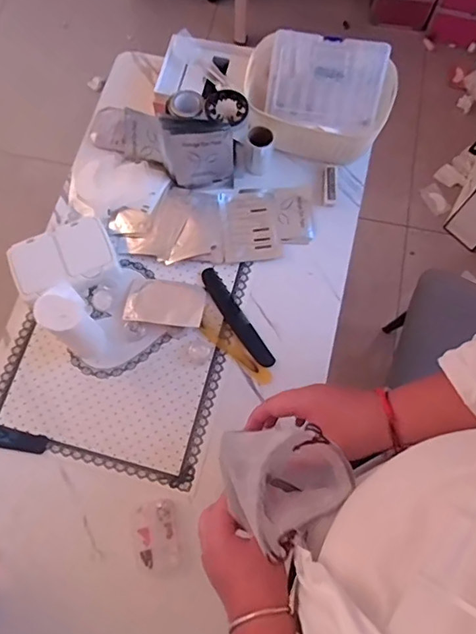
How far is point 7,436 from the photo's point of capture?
63.6 centimetres

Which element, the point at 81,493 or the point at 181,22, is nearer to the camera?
the point at 81,493

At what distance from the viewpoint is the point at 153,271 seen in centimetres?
70.9

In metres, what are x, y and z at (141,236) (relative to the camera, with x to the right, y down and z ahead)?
(-0.139, -0.116, 0.708)

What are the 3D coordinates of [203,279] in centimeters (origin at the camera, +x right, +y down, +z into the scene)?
(-5.0, -5.4, 70.5)

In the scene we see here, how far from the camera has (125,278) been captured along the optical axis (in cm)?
69.2

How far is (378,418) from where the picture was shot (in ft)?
1.518

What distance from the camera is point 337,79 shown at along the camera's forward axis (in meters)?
0.704

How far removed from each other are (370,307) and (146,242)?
0.900 m

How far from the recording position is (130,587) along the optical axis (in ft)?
1.919

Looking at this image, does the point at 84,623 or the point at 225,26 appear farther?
the point at 225,26

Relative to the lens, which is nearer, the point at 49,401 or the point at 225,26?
the point at 49,401

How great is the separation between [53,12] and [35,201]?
688mm

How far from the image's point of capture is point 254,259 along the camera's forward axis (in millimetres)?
711

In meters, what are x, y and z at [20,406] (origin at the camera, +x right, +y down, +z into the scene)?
(-0.288, 0.118, 0.651)

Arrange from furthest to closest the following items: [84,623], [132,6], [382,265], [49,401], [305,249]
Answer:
[132,6], [382,265], [305,249], [49,401], [84,623]

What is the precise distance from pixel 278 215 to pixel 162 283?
19.9 centimetres

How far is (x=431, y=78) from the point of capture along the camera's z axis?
1.757 m

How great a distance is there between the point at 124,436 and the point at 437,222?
1.286m

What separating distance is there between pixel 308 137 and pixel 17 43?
1576 mm

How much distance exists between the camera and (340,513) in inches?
16.81

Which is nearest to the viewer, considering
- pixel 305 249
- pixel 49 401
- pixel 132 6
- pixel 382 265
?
pixel 49 401

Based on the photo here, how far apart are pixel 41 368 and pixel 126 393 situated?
12.1cm
